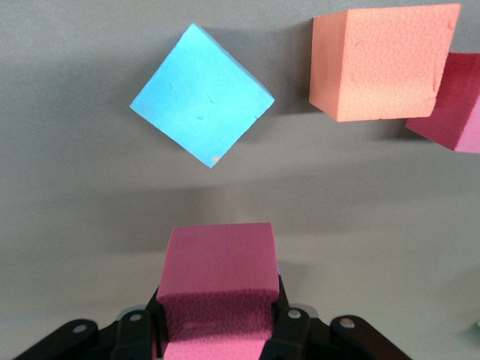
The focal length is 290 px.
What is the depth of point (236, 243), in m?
0.15
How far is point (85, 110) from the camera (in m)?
0.22
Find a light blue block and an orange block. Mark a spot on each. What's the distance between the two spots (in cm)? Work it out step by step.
Light blue block: pixel (200, 97), depth ~ 16.5 cm
Orange block: pixel (379, 59), depth ~ 15.7 cm
Offset across the image ~ 10.0 cm
Depth offset = 16.5 - 15.7 = 0.8 cm
Total distance = sqrt(offset across the image**2 + depth offset**2) = sqrt(10.0**2 + 0.8**2) = 10.0 cm
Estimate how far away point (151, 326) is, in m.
0.11
